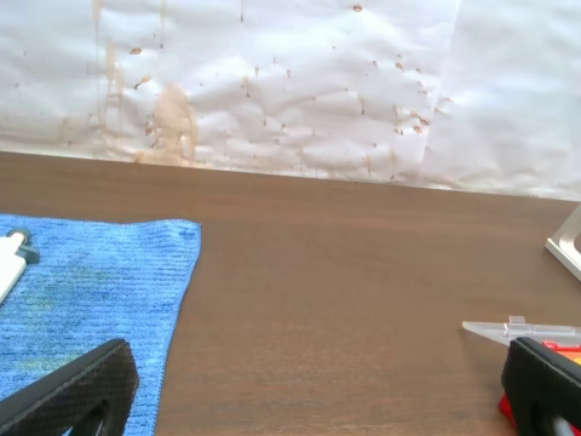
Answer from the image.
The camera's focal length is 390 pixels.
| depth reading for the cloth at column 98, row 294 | 34.3 cm |
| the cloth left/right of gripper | left |
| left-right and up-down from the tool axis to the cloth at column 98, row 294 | 19.9 cm left, 13.8 cm down |
